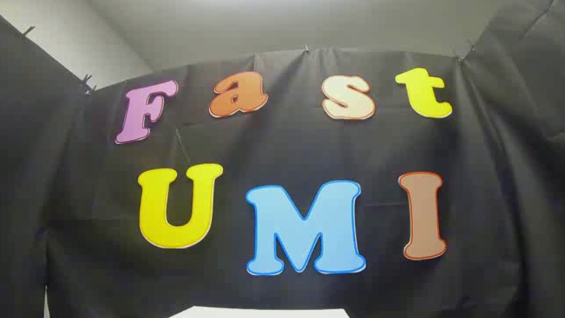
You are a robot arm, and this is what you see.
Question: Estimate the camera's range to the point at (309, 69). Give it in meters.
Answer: 1.076 m.

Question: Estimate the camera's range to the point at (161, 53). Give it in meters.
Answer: 2.443 m.

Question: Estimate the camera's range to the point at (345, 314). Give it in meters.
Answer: 0.521 m.

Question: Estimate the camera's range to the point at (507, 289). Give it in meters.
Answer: 0.588 m.

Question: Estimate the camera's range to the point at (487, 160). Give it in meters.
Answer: 0.786 m.

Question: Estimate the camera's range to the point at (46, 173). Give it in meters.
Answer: 0.885 m.

